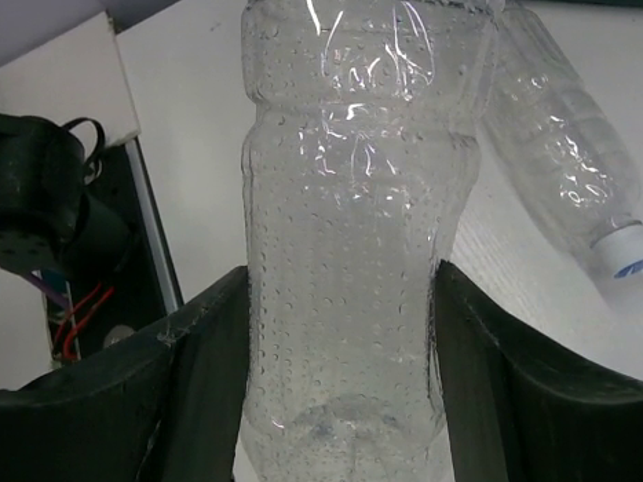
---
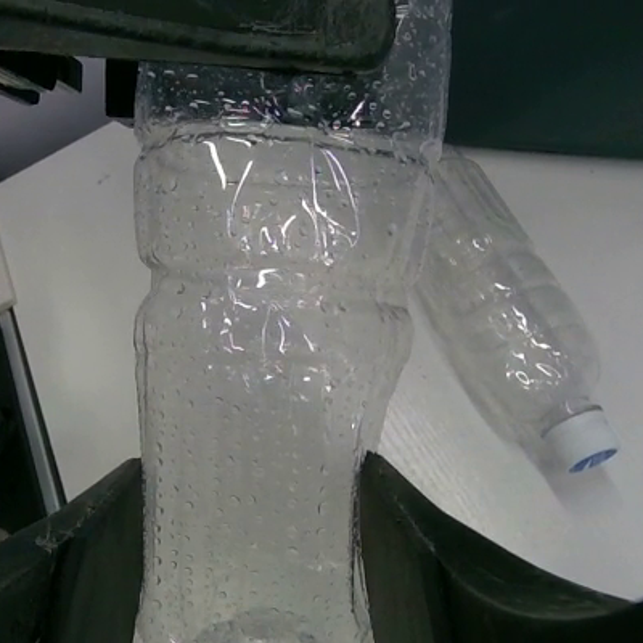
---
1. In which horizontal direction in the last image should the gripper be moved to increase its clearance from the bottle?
Left.
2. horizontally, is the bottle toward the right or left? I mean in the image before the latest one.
Right.
